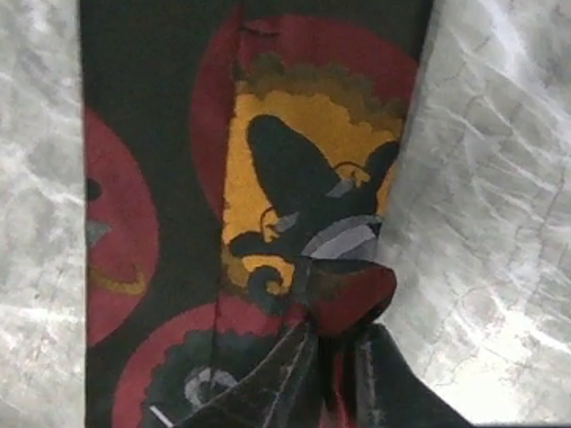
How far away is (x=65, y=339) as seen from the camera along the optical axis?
7.29 inches

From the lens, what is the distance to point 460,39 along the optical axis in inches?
5.67

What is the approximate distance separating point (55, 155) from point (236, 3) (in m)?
0.058

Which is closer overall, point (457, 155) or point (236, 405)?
point (236, 405)

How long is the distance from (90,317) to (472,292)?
0.318ft

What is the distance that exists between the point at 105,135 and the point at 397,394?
0.098 m

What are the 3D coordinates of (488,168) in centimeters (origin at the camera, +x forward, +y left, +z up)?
(15.1, -4.6, 1.0)

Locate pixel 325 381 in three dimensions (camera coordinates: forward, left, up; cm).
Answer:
(15.6, -0.9, -3.9)

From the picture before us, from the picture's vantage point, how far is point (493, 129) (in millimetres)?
148

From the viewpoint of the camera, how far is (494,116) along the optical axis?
148 millimetres

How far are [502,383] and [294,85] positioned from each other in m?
0.090

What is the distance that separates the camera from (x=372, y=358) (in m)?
0.115

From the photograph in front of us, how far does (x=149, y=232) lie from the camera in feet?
0.551

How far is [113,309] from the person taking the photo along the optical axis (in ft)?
0.581

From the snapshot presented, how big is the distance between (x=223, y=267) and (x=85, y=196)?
3.7 cm

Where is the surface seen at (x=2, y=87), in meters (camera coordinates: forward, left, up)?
(0.166, 0.064, 0.029)

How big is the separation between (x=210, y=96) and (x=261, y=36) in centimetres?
1.8

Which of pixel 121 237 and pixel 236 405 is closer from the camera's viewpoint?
pixel 236 405

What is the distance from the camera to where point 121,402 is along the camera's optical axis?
0.186m

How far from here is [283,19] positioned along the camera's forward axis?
145mm
